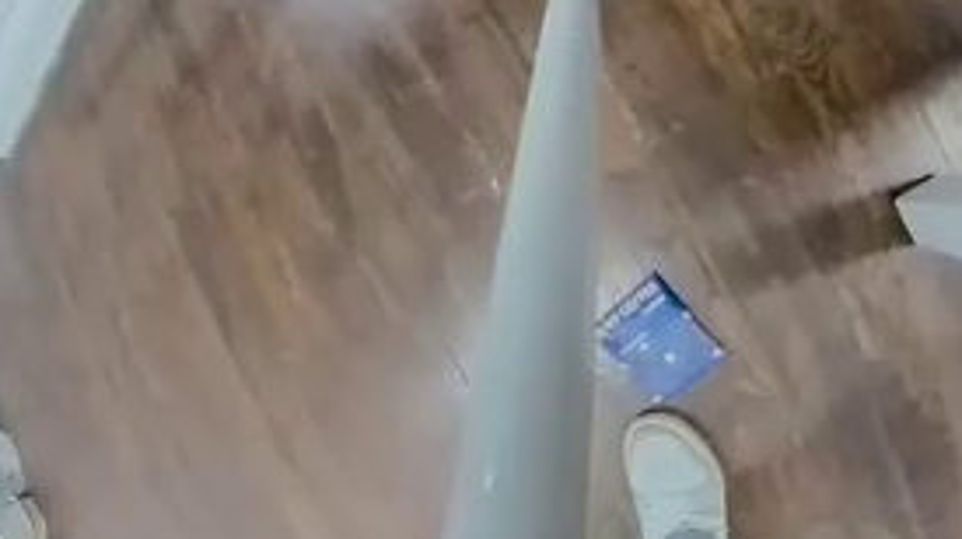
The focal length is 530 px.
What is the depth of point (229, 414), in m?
0.873
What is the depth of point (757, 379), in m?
0.536
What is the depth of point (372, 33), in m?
0.621
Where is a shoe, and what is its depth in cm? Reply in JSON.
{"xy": [676, 477], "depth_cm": 57.6}
